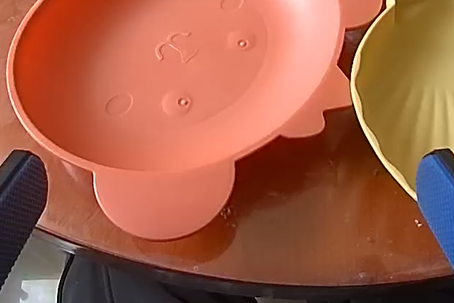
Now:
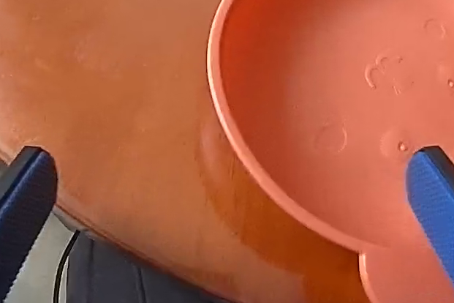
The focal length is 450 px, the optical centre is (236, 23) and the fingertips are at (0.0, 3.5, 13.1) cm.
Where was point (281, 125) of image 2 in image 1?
[76, 105]
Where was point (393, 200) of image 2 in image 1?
[169, 143]
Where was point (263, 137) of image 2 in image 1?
[54, 117]
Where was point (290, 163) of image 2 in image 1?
[79, 131]
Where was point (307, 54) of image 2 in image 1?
[105, 48]
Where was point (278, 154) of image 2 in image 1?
[68, 126]
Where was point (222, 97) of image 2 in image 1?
[15, 95]
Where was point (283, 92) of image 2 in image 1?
[81, 78]
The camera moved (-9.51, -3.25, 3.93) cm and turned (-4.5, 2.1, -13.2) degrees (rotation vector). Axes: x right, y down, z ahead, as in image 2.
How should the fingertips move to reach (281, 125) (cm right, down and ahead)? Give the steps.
Same point in image 1: (76, 105)
Lens distortion: noticeable, but triangulation still works here
Corrected for the turn = (76, 105) rotated by (4.5, -2.1, 13.2) degrees = (48, 29)
Parallax in x = 48 − 281 = -233 px
Pixels from centre = 48 − 236 = -188 px
Depth = (focal length × move right − pixels from centre × move ahead) / parallax = (450 × (-9.51) − (-188) × 3.93) / (-233) = (-4279.5 − (-738.84)) / (-233) = -3540.66 / (-233) = 15.2 cm
Right of the camera = (x − centre x) × depth / focal length = (281 − 236) × 15.2 / 450 = 1.5 cm
Down from the camera = (y − centre y) × depth / focal length = (125 − 23) × 15.2 / 450 = 3.4 cm
From the fingertips = (right, down, depth) − fingertips = (1.5, 3.4, 15.2) − (0.0, 3.5, 13.1) = (1.5, -0.1, 2.1) cm
Between the fingers? no
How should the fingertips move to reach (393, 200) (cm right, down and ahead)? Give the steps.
Same point in image 1: (169, 143)
Lens distortion: too large to triangulate
Estimated depth ≈ 13.4 cm
Right of the camera ≈ 5.2 cm
Down from the camera ≈ 5.9 cm
From the fingertips = (right, down, depth) − fingertips = (5.2, 5.9, 13.4) − (0.0, 3.5, 13.1) = (5.2, 2.4, 0.3) cm
Between the fingers? no
